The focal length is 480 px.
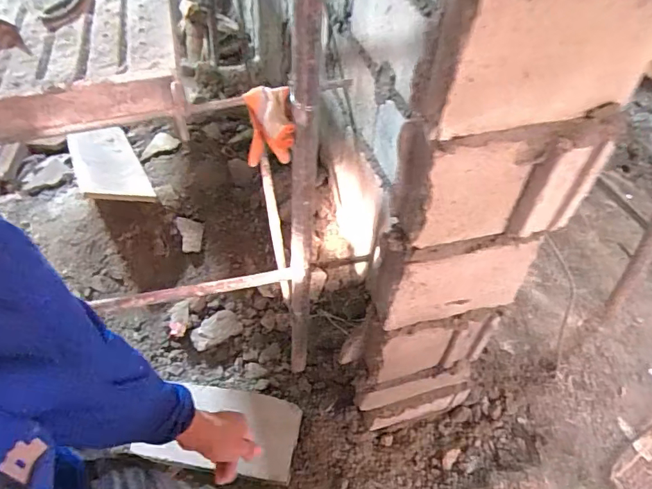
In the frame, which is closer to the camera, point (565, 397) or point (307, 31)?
point (307, 31)

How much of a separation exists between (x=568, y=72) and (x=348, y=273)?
3.500 feet

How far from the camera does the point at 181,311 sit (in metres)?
1.446

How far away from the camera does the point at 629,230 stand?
1892mm

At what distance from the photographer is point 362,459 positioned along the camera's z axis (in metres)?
1.295

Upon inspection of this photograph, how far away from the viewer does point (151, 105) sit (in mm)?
728

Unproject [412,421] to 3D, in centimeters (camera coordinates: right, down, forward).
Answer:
(23.8, 48.3, 131.1)

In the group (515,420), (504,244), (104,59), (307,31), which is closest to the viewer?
(307,31)

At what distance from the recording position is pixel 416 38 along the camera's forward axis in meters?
0.982

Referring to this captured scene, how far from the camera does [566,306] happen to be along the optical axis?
1607 mm

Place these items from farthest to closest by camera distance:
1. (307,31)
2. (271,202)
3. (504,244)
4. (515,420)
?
(515,420), (271,202), (504,244), (307,31)

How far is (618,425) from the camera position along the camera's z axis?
1332mm

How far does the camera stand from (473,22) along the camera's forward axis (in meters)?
0.492

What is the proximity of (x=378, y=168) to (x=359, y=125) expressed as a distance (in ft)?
0.586

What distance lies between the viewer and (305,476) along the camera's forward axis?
1270 mm

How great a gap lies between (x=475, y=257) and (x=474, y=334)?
0.956 feet

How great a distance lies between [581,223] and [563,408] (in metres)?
0.856

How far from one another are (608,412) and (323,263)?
3.093ft

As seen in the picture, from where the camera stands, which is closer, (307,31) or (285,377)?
(307,31)

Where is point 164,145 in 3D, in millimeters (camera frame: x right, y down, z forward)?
(-590, -360, 1752)

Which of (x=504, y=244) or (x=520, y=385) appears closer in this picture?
(x=504, y=244)

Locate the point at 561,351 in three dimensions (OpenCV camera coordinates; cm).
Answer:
(73.3, 33.3, 149.6)

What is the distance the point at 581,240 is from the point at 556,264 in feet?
0.638
